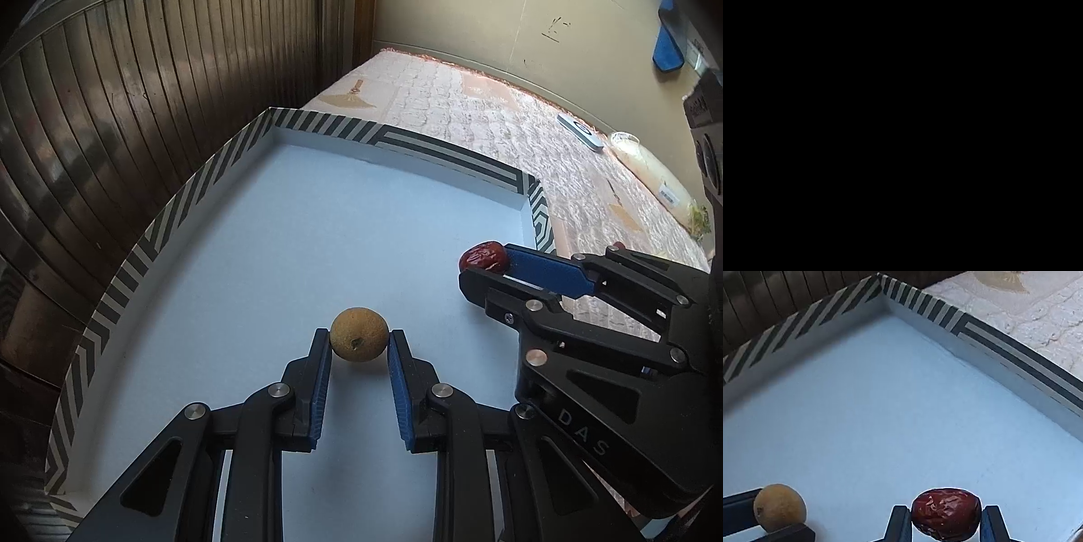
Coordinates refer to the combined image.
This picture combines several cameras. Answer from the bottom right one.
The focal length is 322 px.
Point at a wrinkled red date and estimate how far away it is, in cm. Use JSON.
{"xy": [945, 520], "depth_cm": 11.5}
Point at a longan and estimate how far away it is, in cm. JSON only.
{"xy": [780, 506], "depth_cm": 13.1}
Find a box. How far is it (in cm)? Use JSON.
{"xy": [1041, 373], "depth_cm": 16.7}
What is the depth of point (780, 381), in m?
0.217
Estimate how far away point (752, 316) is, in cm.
28.7
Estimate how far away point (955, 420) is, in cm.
18.2
